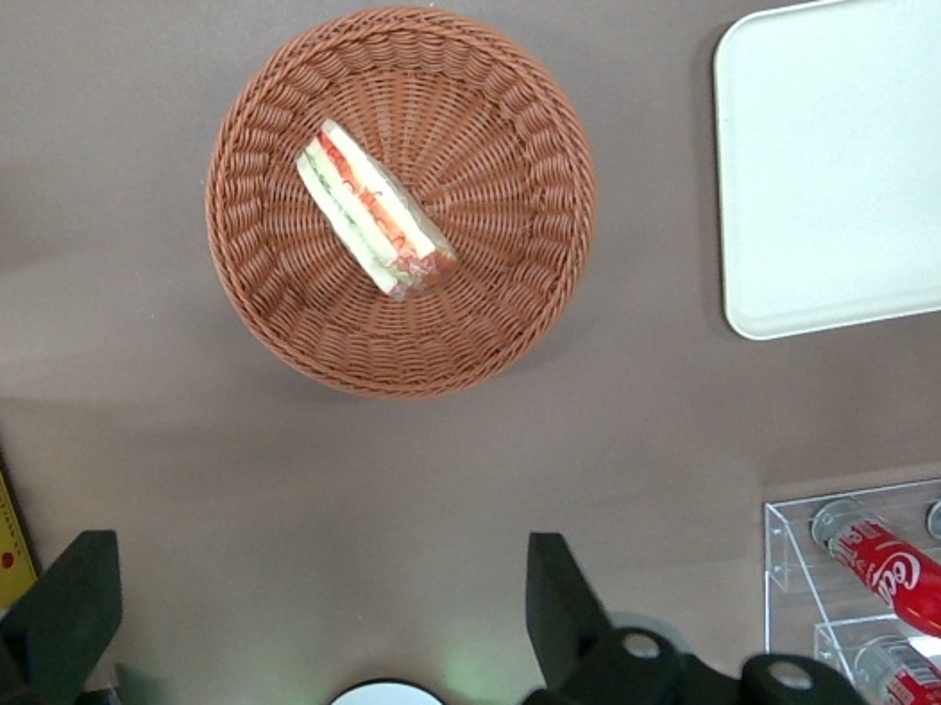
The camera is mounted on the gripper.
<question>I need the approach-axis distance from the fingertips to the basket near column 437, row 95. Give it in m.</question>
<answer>0.405</answer>
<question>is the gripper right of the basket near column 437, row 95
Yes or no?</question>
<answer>no</answer>
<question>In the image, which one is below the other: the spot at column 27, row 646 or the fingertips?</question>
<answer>the spot at column 27, row 646</answer>
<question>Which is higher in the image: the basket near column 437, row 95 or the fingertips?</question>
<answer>the basket near column 437, row 95</answer>
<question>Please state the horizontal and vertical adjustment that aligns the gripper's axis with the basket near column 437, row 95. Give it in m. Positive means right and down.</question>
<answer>(0.058, -0.162)</answer>
